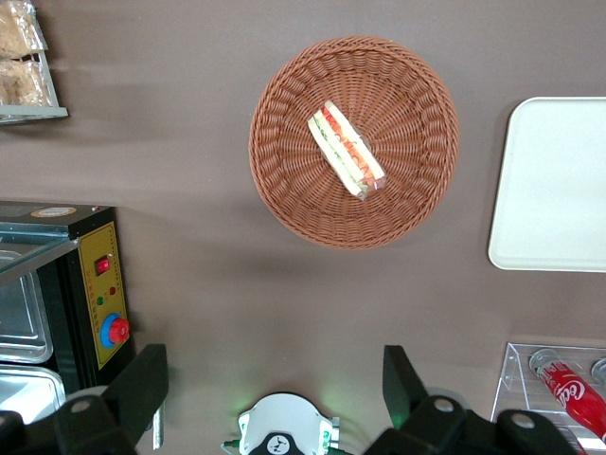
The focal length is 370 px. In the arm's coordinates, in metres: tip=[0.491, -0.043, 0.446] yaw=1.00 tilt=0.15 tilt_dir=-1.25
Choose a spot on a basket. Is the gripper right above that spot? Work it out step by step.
Basket: at (285, 181)
Going straight down, the gripper lands at: (321, 189)
Offset right in the picture ≈ -0.056 m
Offset up in the picture ≈ 0.013 m
Picture right, in the arm's axes = (cos(yaw), sin(yaw)) = (cos(1.00), sin(1.00)) = (0.540, 0.841)
Picture up, in the arm's axes = (-sin(yaw), cos(yaw)) = (-0.841, 0.540)
Move = offset right × picture right + offset up × picture up = -0.056 × (0.540, 0.841) + 0.013 × (-0.841, 0.540) = (-0.041, -0.040) m
Goal = tip + move = (0.491, -0.043) + (-0.041, -0.040) = (0.450, -0.083) m
Length of the move = √((-0.041)² + (-0.040)²) = 0.057 m
Lined up (within 0.02 m)? 0.057 ≥ 0.02, so no
